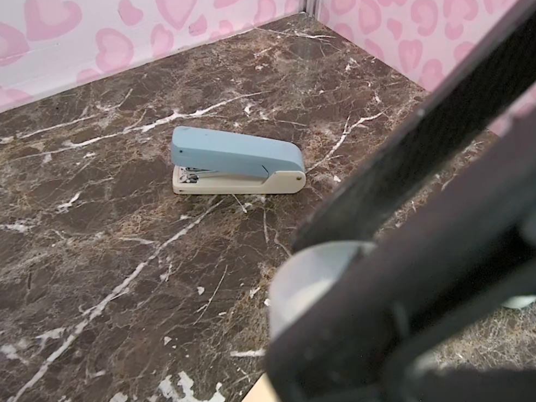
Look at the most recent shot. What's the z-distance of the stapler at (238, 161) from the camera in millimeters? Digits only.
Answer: 424
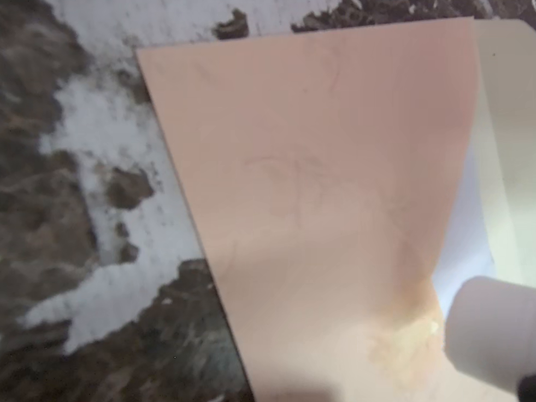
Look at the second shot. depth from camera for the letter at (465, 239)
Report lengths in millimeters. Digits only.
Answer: 114
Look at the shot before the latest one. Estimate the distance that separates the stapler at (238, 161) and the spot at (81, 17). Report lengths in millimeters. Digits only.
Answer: 319
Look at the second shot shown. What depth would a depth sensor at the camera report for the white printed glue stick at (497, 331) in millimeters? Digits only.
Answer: 70
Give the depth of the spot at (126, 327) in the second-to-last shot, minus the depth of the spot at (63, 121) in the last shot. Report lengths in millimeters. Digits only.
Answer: 278
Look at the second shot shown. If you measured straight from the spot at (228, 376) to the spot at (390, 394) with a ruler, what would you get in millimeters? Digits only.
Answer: 49
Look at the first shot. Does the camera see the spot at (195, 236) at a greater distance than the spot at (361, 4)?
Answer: no
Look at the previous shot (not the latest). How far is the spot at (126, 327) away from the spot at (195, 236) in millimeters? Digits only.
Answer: 106
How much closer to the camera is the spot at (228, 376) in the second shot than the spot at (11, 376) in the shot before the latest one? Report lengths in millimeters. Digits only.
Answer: 247
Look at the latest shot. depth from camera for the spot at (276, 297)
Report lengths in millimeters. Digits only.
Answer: 89
